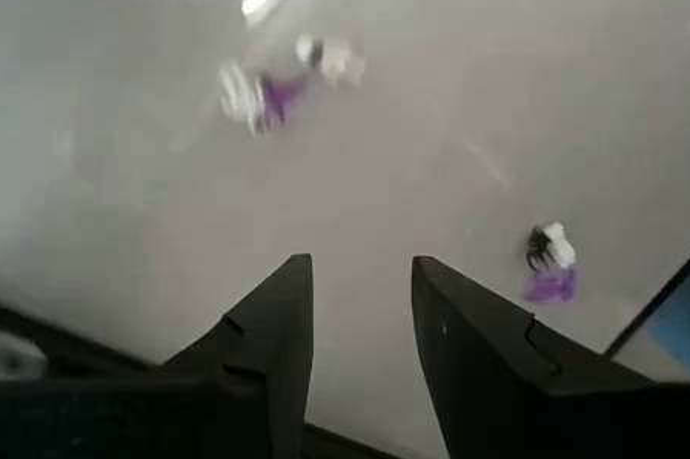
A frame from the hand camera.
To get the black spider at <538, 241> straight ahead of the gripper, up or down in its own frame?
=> down
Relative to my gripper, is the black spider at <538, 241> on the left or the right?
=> right
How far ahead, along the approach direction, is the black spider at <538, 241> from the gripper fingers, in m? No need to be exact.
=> roughly 0.21 m
